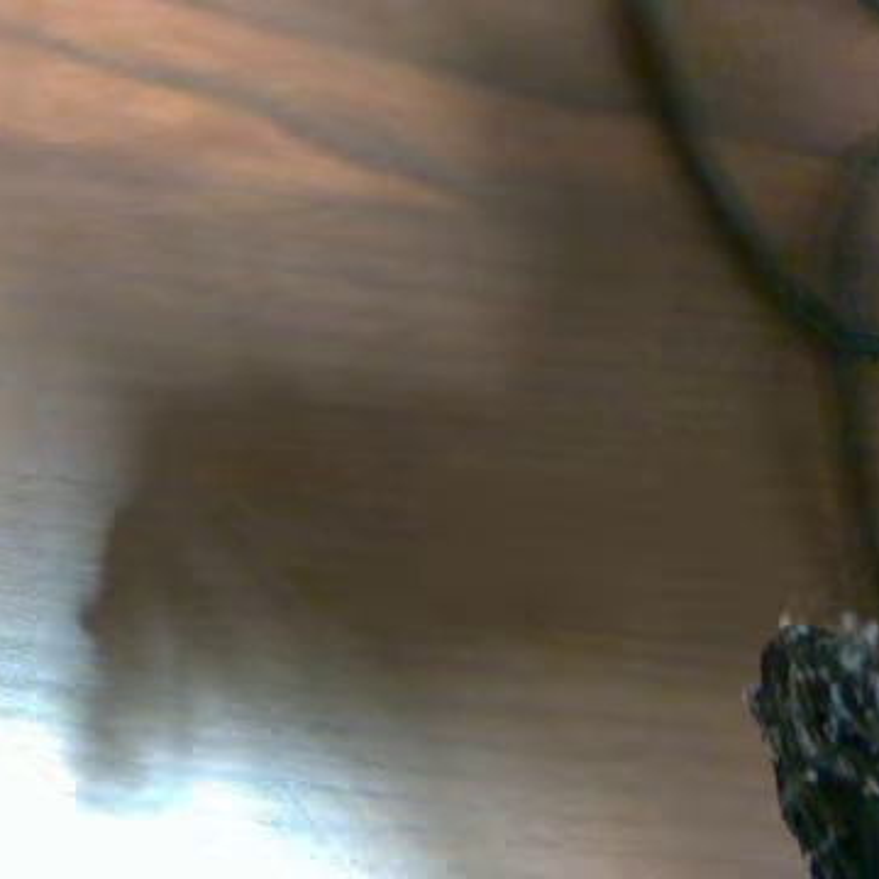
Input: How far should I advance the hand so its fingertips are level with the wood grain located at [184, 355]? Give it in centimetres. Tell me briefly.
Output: Approx. 5.5 cm.
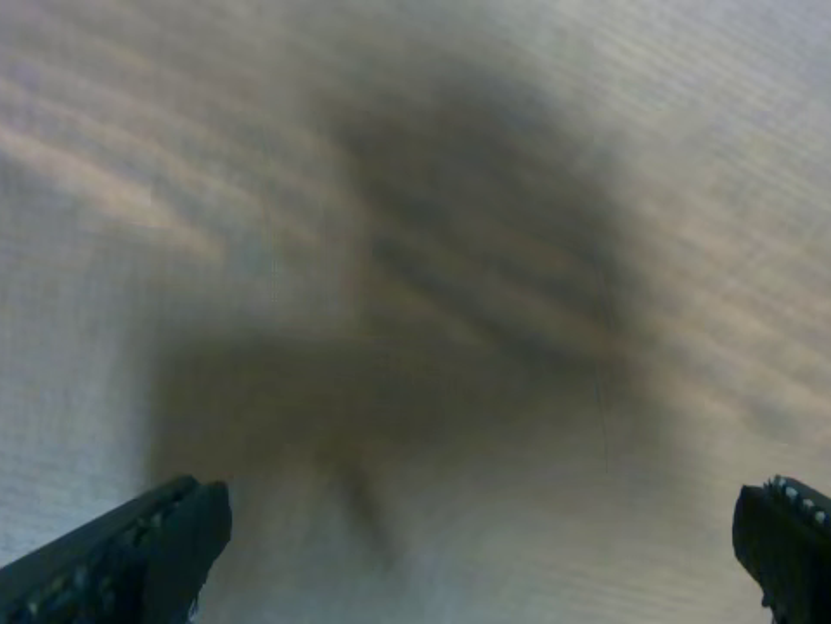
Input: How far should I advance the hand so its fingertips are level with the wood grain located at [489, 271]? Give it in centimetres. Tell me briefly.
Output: Approx. 8.1 cm.
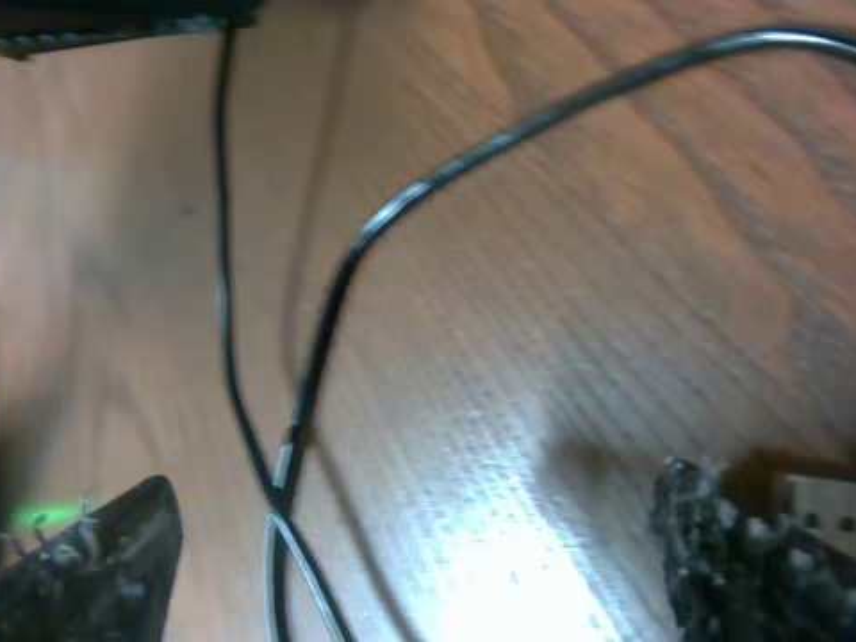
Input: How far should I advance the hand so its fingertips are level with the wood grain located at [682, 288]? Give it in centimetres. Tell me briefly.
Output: Approx. 3.1 cm.
